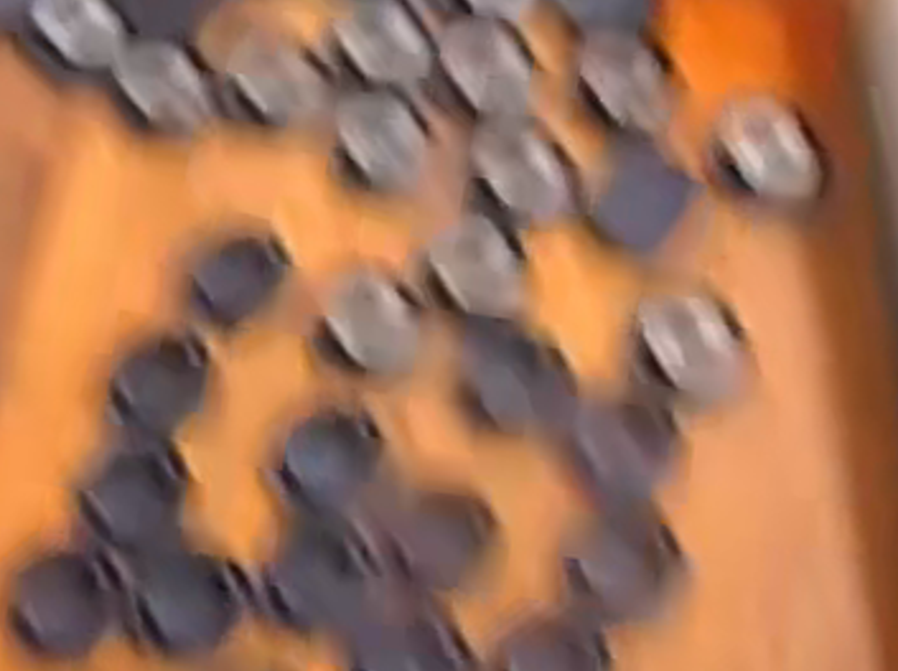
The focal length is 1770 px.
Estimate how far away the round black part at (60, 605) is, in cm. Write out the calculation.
Edge pixels: (61, 550), (61, 662)
Actual span ~ 3.0 cm
Apparent span = 662 - 550 = 112 px
Depth = focal length * actual span / apparent span = 1770 * 3.0 / 112 = 47.4 cm
